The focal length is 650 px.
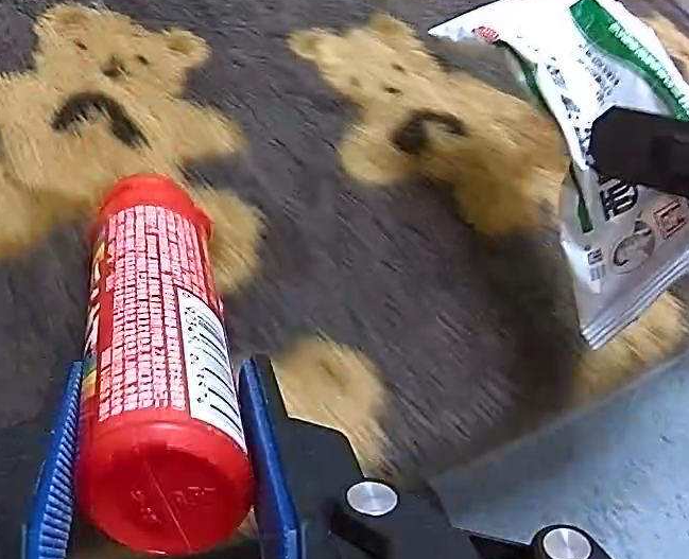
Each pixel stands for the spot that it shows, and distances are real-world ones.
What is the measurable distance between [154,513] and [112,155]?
0.430 ft

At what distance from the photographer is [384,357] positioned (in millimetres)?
188

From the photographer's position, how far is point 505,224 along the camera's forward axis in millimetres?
238

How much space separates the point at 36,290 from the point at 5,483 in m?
0.094

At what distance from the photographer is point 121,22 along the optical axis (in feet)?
0.754

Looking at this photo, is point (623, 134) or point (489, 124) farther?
point (489, 124)

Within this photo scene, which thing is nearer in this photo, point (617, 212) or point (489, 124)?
point (617, 212)

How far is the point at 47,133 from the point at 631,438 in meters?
0.755

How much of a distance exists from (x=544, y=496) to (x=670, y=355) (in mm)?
453

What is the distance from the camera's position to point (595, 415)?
735 mm

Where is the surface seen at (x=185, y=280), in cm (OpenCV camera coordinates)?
(-3.1, 0.0, 12.5)

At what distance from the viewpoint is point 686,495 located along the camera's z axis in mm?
725

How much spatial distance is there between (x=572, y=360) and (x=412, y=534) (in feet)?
0.520

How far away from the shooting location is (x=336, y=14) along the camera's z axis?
281mm

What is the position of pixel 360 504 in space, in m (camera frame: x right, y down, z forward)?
(0.003, 0.029, 0.082)

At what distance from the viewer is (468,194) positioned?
0.240 m

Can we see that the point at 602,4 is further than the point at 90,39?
No

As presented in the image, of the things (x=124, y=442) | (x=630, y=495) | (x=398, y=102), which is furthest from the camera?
(x=630, y=495)

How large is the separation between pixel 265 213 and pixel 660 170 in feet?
0.385

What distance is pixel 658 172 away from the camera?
150 mm

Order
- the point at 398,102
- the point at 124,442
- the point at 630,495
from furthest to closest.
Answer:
the point at 630,495, the point at 398,102, the point at 124,442

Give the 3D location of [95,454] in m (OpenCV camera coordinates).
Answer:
(-0.036, 0.027, 0.090)

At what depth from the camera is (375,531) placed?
7.7 centimetres
